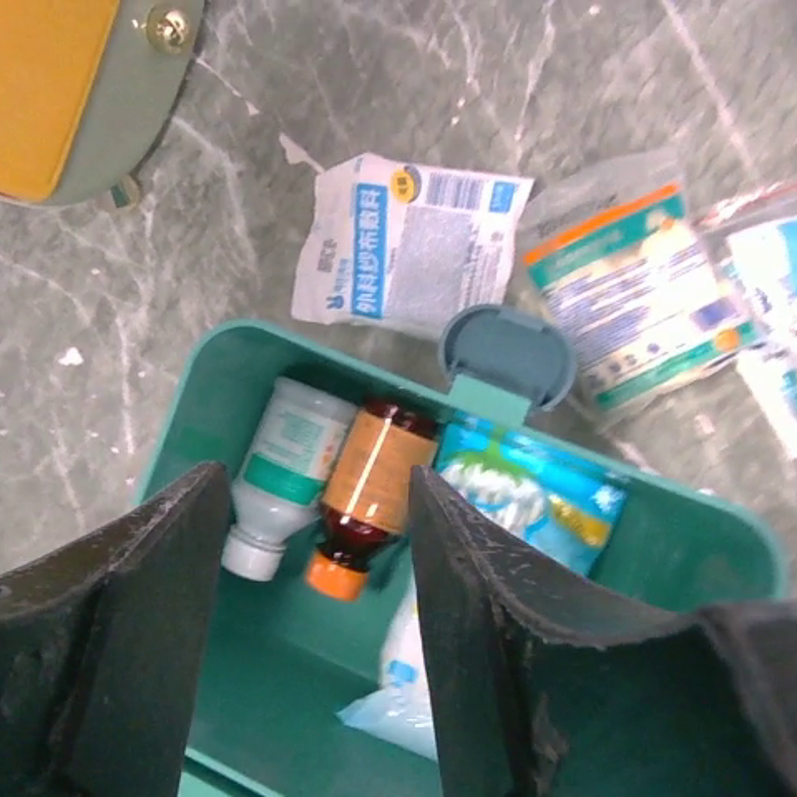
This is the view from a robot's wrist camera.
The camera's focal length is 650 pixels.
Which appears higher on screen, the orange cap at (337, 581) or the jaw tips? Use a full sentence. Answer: The jaw tips are higher in the image.
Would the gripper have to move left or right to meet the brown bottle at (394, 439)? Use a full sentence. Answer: From the hand's current position, the brown bottle at (394, 439) is to the right.
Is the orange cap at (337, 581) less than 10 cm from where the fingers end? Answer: No.
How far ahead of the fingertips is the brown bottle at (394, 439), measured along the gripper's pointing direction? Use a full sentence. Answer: Moving straight along its axis, the tool tip reaches the level of the brown bottle at (394, 439) after 104 mm.
